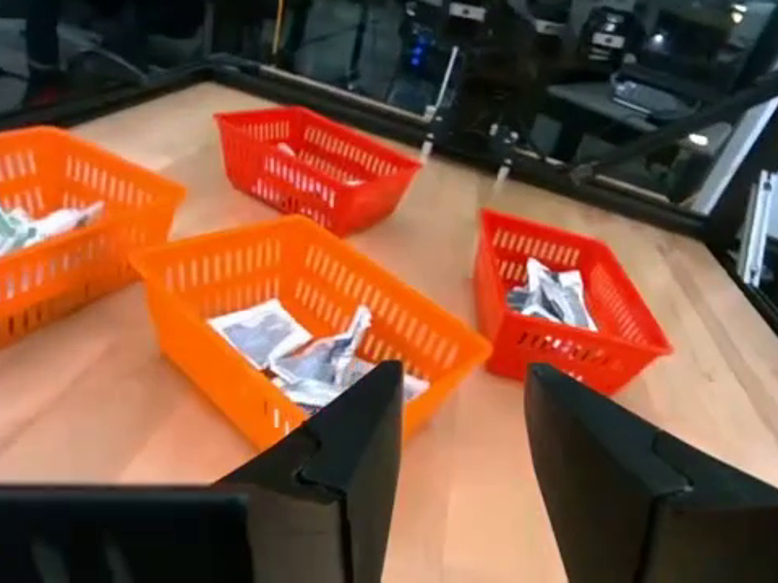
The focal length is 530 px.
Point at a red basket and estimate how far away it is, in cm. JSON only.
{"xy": [339, 183], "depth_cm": 40.7}
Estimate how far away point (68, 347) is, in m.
0.270
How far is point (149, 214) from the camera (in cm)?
30.6
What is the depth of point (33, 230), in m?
0.306
